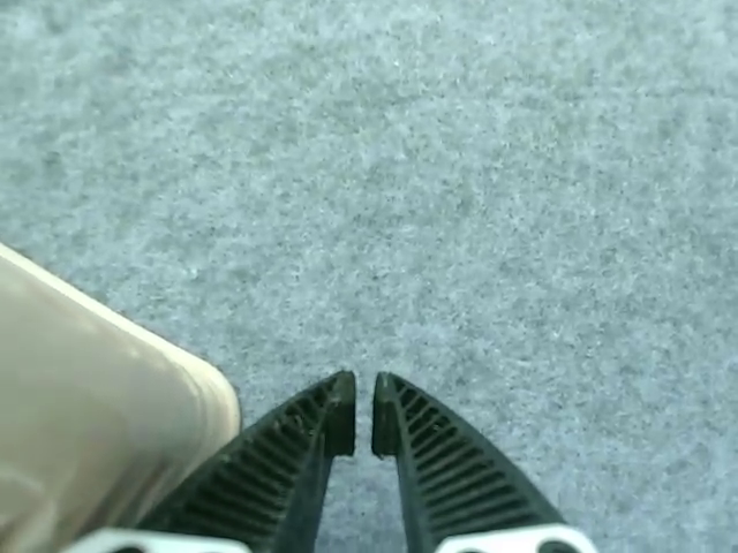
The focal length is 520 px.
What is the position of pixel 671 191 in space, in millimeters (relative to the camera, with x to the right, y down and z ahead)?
(91, -27, 165)

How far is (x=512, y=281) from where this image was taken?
15.2 cm

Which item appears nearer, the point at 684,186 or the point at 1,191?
the point at 1,191

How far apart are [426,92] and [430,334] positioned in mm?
73

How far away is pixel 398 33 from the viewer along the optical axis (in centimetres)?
16.0

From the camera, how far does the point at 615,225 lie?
0.160 meters

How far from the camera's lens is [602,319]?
0.506 ft

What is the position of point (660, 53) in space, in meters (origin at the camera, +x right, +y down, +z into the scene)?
(0.092, -0.074, 0.173)

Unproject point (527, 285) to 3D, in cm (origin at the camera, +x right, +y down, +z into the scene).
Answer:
(4.2, 0.2, 15.2)

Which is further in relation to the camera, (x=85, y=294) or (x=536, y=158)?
(x=536, y=158)

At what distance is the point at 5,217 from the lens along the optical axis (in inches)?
5.29

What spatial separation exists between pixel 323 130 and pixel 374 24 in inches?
1.51

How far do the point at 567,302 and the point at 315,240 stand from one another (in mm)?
76

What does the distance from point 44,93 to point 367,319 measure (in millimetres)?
107

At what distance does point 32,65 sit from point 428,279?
0.123 metres

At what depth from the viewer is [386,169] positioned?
5.97 inches

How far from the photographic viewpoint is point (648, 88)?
0.170 meters

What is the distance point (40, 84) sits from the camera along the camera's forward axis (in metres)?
0.141

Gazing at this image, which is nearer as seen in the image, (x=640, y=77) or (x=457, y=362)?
(x=457, y=362)

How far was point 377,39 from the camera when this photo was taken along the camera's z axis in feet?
0.519

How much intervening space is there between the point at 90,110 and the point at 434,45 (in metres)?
0.101
